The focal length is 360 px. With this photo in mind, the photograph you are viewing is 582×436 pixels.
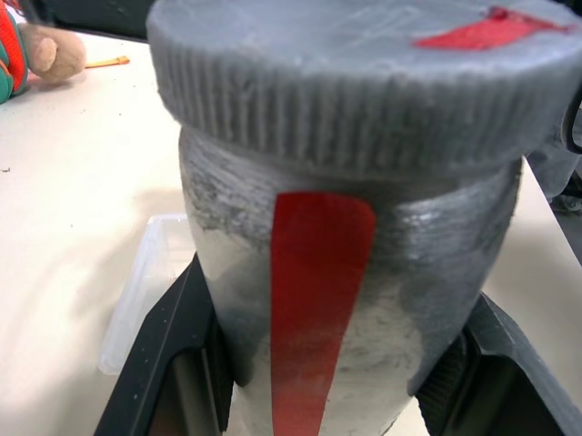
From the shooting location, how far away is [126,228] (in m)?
0.256

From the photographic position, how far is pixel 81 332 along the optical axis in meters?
0.190

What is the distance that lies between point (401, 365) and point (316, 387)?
1.5 cm

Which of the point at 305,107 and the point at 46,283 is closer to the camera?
the point at 305,107

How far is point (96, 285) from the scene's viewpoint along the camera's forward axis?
0.216 metres

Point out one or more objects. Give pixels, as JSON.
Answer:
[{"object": "jar", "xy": [318, 345]}, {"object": "clear box", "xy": [149, 290]}]

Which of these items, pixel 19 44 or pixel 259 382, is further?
pixel 19 44

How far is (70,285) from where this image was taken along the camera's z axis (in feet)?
0.707

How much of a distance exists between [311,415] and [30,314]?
201 millimetres

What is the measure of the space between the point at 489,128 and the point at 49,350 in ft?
0.714

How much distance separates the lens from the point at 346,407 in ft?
0.214

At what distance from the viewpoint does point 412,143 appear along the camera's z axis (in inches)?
1.83

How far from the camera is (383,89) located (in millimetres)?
43

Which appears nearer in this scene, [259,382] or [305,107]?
[305,107]

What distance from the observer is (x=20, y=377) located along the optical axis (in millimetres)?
171

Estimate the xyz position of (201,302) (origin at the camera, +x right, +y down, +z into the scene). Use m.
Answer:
(-0.016, 0.015, 0.066)

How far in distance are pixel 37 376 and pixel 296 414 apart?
167 millimetres

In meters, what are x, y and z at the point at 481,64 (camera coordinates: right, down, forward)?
(0.023, -0.019, 0.043)
